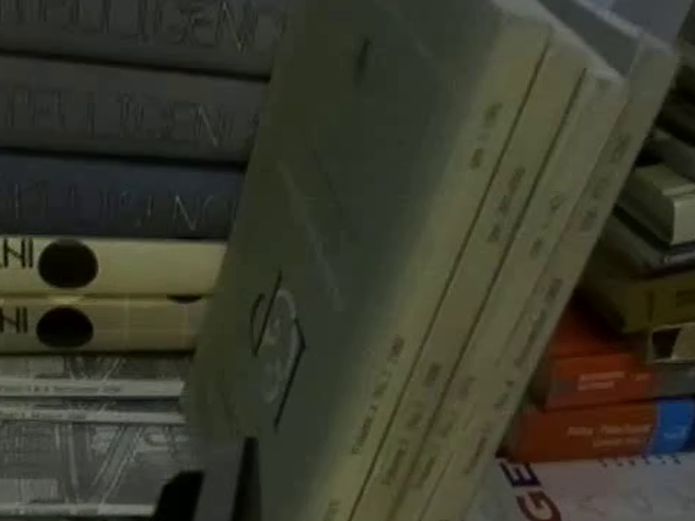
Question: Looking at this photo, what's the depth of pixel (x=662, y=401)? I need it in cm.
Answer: 55 cm

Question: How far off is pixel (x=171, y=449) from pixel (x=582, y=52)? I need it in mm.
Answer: 288 mm

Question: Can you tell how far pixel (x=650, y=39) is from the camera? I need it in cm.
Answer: 23 cm

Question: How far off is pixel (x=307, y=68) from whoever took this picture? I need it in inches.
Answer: 13 in

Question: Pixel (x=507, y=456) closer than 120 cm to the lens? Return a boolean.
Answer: true

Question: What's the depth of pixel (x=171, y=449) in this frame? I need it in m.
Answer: 0.44 m

